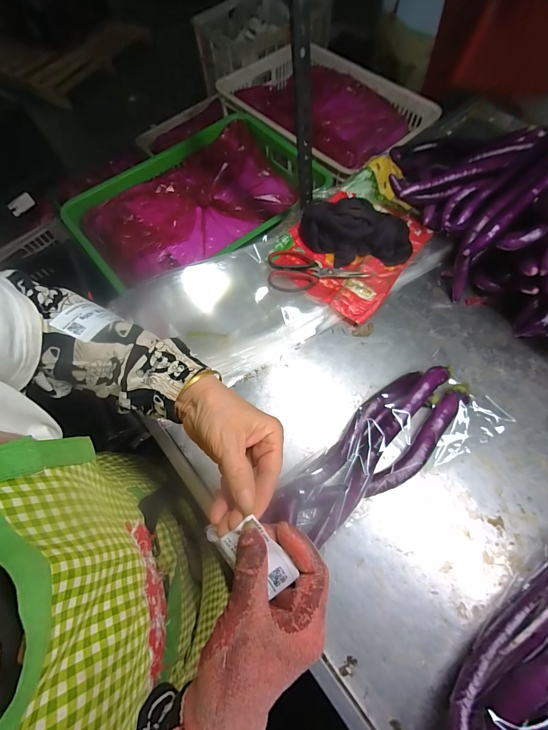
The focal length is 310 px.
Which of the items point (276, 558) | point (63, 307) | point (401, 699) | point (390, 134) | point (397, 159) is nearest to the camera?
point (276, 558)

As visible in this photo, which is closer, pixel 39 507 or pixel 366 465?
pixel 39 507

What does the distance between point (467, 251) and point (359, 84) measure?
2.962ft

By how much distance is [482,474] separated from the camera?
1.482 ft

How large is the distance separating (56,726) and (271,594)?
5.60 inches

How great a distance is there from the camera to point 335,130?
94.8 centimetres

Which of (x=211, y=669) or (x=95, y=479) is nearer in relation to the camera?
(x=211, y=669)

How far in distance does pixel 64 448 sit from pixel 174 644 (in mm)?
266

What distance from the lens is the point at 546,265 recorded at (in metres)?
0.431

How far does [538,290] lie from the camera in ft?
1.502

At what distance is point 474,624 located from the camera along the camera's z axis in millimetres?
388

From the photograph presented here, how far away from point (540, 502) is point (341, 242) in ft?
1.693

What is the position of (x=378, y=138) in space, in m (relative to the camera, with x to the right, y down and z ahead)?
(0.290, -0.632, 0.849)

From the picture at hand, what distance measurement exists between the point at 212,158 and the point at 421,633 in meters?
1.117

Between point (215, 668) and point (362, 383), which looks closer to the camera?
point (215, 668)

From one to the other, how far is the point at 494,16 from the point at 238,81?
870 mm

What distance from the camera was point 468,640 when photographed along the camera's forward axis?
0.380 m

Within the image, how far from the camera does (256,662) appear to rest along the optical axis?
0.198 m

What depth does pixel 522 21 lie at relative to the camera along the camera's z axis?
1.033m

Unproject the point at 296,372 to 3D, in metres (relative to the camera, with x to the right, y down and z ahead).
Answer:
(0.039, 0.013, 0.532)

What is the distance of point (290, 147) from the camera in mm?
859

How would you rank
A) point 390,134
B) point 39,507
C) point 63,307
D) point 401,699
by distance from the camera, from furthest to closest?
point 390,134
point 401,699
point 63,307
point 39,507

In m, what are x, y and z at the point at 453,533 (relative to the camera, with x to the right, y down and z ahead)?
(0.252, 0.237, 0.428)
